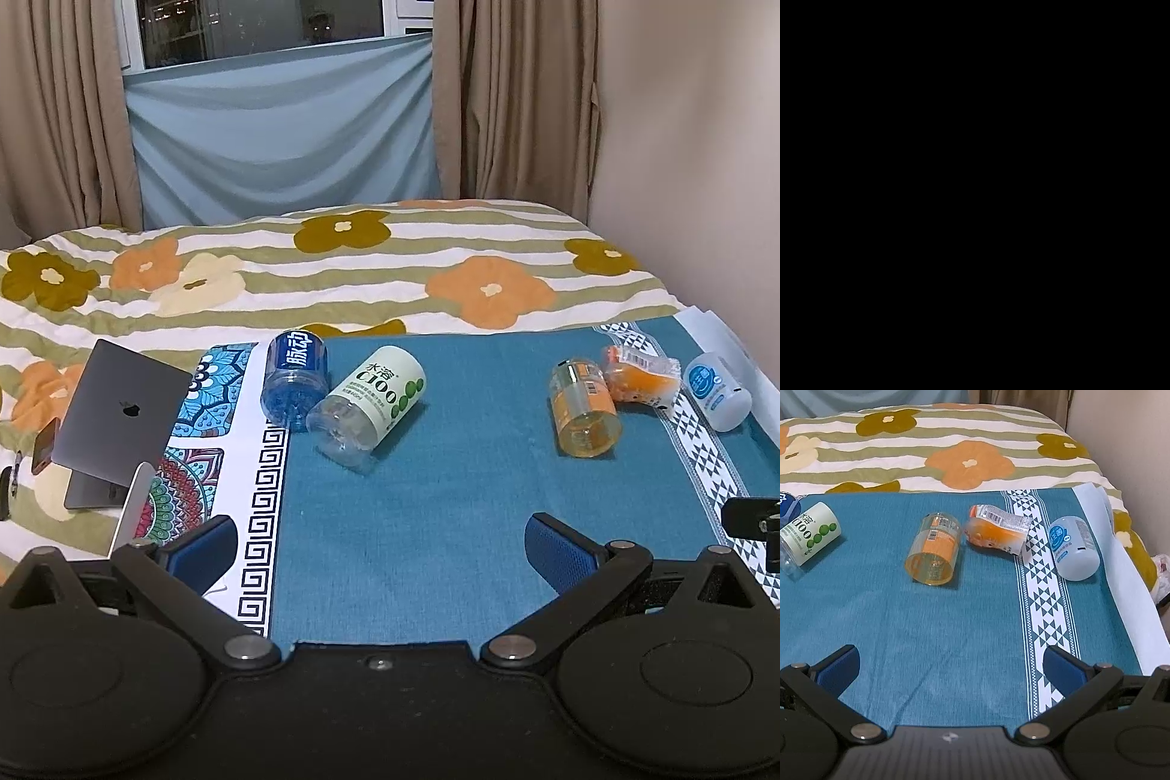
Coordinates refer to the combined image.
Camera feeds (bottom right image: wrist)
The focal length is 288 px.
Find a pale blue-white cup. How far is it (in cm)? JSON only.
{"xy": [1072, 546], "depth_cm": 34.2}
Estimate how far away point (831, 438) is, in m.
0.989
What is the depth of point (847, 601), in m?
0.361
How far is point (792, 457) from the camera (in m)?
0.941
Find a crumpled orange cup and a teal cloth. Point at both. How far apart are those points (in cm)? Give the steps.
Crumpled orange cup: at (997, 530), depth ~ 36.8 cm
Teal cloth: at (876, 620), depth ~ 34.5 cm
Gap in the image plane ~ 19.1 cm
Depth gap = 36.8 - 34.5 = 2.3 cm
Total distance = sqrt(gap in the image plane**2 + depth gap**2) = sqrt(19.1**2 + 2.3**2) = 19.2 cm
